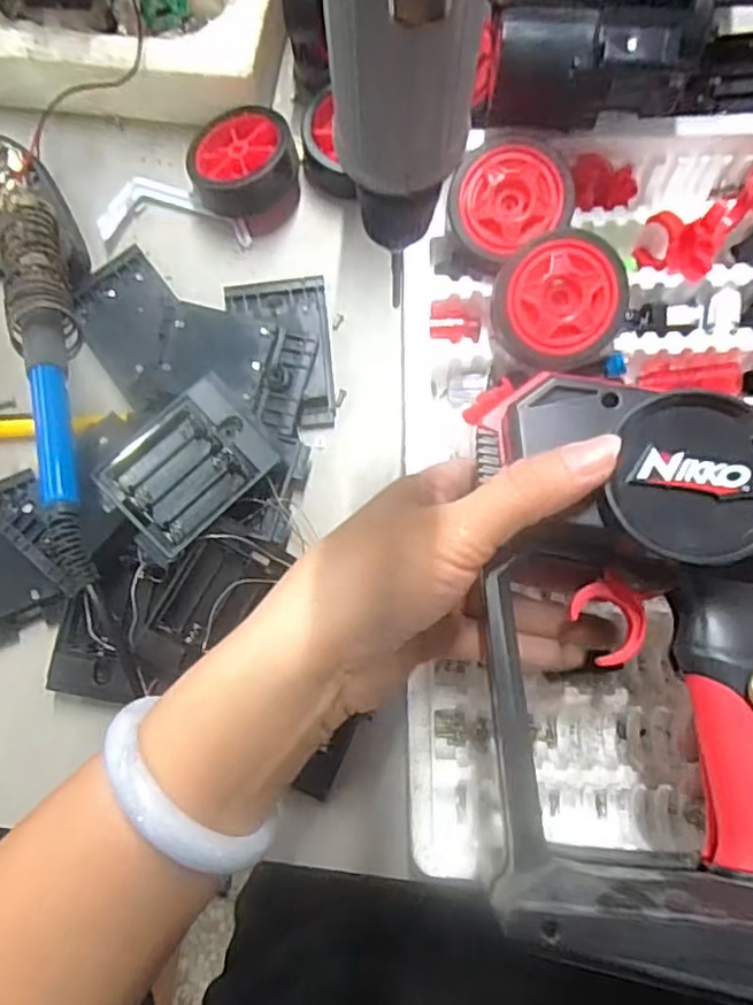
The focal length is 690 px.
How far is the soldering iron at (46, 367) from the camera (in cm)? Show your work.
Opposite edges: (25, 193), (73, 589)
Physical size across the line of sight: about 16.6 cm
Apparent size = sqrt((73 - 25)^2 + (589 - 193)^2) = 399 px
Depth = focal length * physical size / apparent size = 690 * 16.6 / 399 = 28.7 cm
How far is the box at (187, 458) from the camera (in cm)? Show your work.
Opposite edges: (139, 542), (265, 427)
Physical size across the line of sight: about 8.3 cm
Apparent size = sqrt((265 - 139)^2 + (542 - 427)^2) = 171 px
Depth = focal length * physical size / apparent size = 690 * 8.3 / 171 = 33.5 cm
